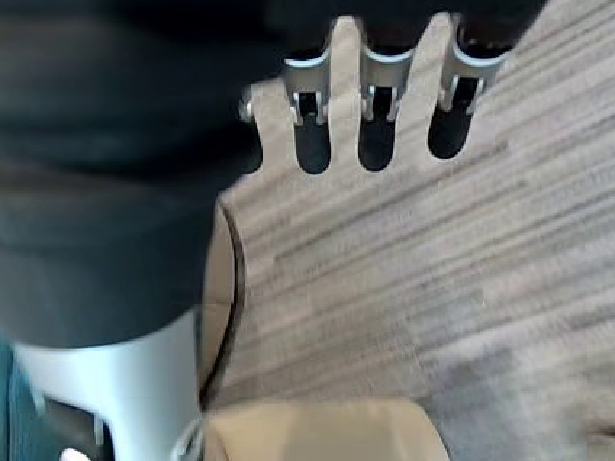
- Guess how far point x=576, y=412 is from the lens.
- 54.8cm
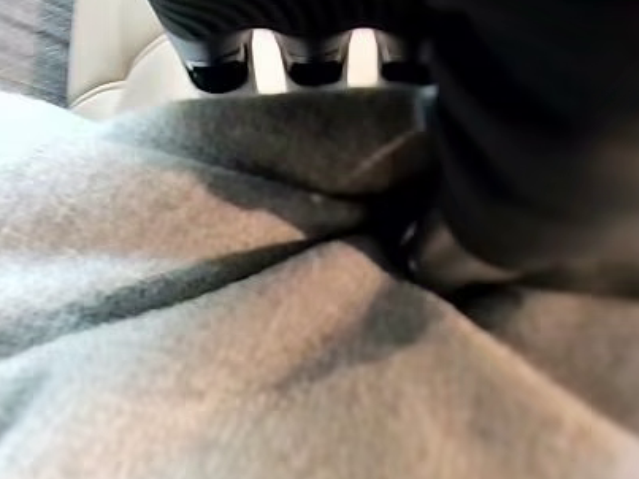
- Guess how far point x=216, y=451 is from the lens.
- 6.7cm
